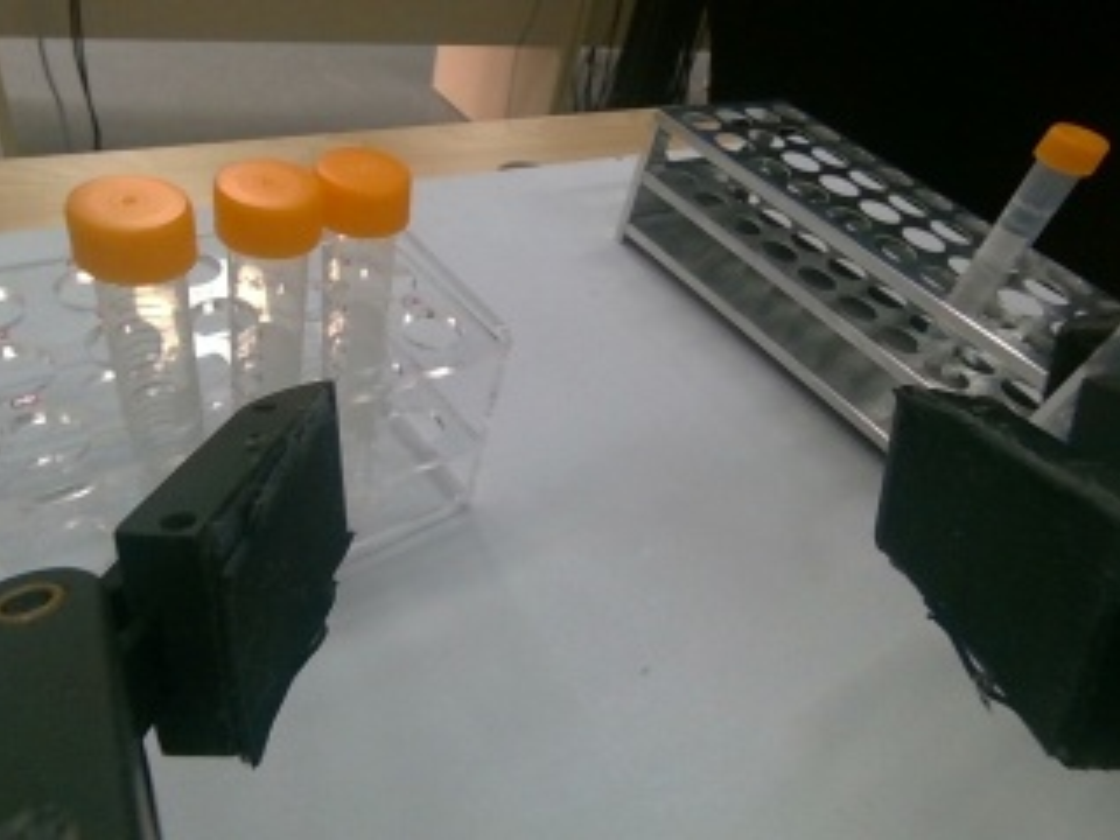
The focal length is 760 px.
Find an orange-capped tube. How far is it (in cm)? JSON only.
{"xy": [131, 218], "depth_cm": 13.1}
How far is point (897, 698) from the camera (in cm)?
24.1
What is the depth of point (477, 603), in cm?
23.3
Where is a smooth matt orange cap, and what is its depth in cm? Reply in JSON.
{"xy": [271, 197], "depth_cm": 14.7}
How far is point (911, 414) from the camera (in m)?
0.092
